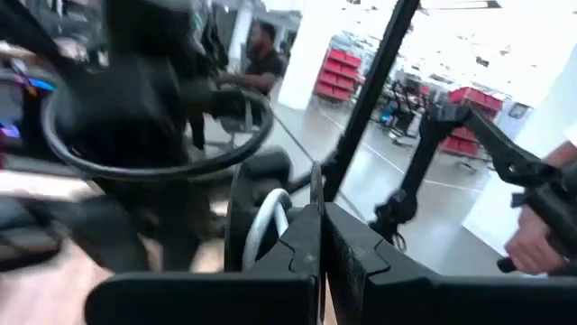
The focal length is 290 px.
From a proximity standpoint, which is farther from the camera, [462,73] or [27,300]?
[462,73]

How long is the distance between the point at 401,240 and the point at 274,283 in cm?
91.9

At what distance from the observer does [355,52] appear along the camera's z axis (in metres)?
5.339

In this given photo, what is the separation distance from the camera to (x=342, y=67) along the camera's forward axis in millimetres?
5445

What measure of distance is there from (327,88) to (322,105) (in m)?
0.334

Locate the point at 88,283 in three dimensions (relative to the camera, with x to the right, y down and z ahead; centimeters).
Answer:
(-32.5, 19.2, 46.5)

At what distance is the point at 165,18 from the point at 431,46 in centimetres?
565.3

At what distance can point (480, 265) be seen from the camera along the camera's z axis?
2566 millimetres

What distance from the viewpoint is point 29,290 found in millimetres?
426

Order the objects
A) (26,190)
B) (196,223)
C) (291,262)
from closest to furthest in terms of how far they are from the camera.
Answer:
(291,262), (196,223), (26,190)

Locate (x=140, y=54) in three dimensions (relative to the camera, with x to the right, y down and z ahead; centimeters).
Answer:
(-9.3, -6.8, 18.0)

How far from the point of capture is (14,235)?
0.153 meters

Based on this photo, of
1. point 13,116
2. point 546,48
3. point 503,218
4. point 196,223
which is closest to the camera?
point 196,223

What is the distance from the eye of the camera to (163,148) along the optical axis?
0.546ft

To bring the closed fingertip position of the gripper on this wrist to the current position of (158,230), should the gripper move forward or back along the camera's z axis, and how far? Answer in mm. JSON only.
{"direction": "forward", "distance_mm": 61}

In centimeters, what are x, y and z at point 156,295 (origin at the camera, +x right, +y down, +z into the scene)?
(-1.6, 1.6, 3.4)

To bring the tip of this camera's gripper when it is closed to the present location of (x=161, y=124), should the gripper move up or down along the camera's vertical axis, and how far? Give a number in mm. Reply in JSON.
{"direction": "up", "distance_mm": 41}

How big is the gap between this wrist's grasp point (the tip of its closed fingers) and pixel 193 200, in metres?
0.098

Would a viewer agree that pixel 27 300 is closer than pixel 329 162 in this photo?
Yes

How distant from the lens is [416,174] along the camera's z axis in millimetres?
765

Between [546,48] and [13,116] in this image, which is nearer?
[13,116]

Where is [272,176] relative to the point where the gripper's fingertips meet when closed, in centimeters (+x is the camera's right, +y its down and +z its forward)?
(-2.1, -1.2, 8.0)

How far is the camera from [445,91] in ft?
15.668

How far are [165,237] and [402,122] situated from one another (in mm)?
6119

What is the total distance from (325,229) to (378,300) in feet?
0.118

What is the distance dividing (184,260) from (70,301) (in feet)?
1.294

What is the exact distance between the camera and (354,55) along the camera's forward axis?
536.2cm
